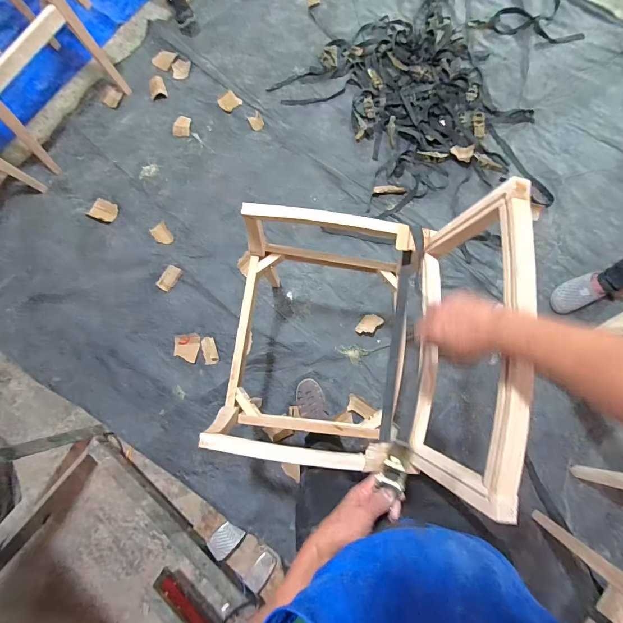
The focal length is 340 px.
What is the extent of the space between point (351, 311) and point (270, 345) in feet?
1.148

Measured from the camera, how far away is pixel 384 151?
58.49 inches

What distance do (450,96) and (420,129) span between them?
192 mm

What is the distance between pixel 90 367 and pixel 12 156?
3.557ft

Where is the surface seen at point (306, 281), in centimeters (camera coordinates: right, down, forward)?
(-2.0, -12.3, 141.4)

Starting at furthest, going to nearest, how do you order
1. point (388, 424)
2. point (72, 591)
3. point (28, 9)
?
point (28, 9), point (72, 591), point (388, 424)

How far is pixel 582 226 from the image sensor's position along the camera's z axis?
1361 millimetres

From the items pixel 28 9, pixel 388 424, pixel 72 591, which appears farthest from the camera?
pixel 28 9

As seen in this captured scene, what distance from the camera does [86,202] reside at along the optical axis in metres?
1.541

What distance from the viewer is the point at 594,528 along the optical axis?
1250 mm

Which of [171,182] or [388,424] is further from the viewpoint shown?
[171,182]

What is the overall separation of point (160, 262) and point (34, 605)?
1.372 meters

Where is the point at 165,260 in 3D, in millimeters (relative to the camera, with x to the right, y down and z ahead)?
(-620, -216, 1467)

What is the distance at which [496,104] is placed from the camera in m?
1.472

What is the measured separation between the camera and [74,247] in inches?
59.56

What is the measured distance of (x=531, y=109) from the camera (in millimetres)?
1475

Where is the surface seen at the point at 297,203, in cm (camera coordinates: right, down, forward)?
(-6.2, -46.4, 148.2)

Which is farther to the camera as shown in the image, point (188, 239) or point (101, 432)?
point (188, 239)

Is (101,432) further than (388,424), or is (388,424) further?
(101,432)

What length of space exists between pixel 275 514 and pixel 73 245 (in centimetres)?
139.5

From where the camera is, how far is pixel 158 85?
1.584 metres

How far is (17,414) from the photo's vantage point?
1477mm

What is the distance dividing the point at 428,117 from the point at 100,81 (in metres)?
1.476
